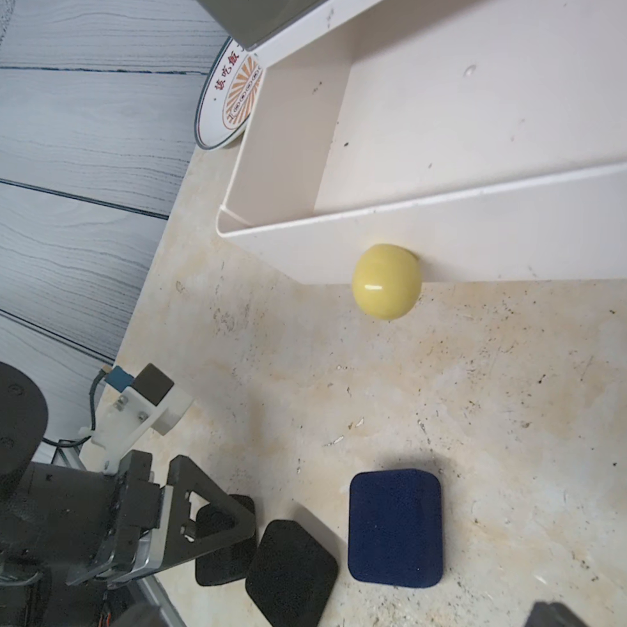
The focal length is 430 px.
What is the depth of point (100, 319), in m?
0.666
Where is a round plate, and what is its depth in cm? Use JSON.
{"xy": [233, 83], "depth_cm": 57.4}
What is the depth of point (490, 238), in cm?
14.1
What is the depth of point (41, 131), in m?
0.578
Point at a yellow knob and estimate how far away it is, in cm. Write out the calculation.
Location: (386, 283)
Edges: (353, 274), (421, 289)
Span in the image = √((421 - 353)² + (289 - 274)²) = 70 px
Physical span ≈ 2.7 cm
Depth = focal length · physical span / span in the image = 430 · 2.7 / 70 = 16.6 cm
